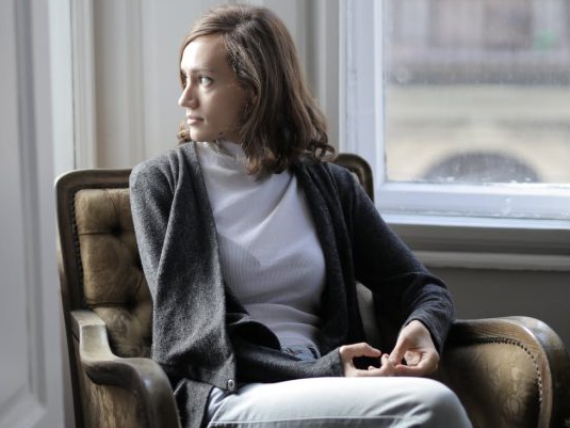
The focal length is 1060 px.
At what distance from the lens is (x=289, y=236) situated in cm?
196

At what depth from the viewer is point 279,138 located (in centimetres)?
201

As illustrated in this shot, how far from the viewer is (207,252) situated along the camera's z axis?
1873mm

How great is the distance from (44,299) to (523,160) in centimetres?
169

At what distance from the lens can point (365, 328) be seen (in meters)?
2.12

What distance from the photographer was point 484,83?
8.30ft

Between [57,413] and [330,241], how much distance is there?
3.09ft

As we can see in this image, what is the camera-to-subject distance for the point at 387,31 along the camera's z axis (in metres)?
2.55

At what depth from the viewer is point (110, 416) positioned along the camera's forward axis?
1.66m

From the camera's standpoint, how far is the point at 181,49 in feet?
6.68

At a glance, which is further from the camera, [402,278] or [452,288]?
[452,288]

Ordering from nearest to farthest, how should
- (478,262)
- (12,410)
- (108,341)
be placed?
(12,410) < (108,341) < (478,262)

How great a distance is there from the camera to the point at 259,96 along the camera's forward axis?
197cm

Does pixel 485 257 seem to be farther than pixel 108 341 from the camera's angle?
Yes

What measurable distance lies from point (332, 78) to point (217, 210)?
2.11 ft

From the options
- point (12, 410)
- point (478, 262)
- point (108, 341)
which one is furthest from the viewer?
point (478, 262)

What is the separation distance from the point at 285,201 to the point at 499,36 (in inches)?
32.2

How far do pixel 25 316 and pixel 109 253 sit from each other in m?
0.99

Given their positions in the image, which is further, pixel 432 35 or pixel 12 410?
pixel 432 35

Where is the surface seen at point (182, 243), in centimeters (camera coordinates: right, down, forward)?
(-18, 5, 186)

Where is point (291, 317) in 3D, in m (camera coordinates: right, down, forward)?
(0.01, 0.19, 1.91)

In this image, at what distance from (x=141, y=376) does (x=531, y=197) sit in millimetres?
1316

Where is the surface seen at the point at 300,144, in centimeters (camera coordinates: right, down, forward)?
(3, -13, 203)
